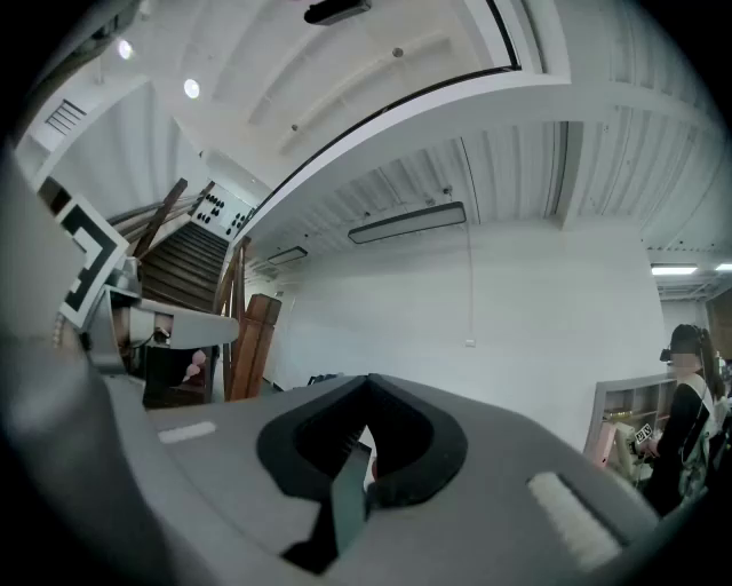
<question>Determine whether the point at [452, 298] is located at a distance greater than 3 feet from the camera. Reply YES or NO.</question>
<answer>YES</answer>
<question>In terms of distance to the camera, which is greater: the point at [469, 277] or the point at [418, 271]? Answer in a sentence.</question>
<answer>The more distant is the point at [418, 271].</answer>
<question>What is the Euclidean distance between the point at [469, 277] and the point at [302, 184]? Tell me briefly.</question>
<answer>Close to 5.7 feet.</answer>
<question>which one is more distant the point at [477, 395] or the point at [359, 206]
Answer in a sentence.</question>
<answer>The point at [359, 206], it's more distant.</answer>
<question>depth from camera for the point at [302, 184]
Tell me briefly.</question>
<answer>Looks like 4.4 feet.</answer>
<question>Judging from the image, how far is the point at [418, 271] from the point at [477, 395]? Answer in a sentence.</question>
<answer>I'd say 4.3 feet.</answer>
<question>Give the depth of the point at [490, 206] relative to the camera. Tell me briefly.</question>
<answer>About 4.4 feet.</answer>
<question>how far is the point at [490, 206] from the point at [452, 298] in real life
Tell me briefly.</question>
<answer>Approximately 3.1 feet.</answer>
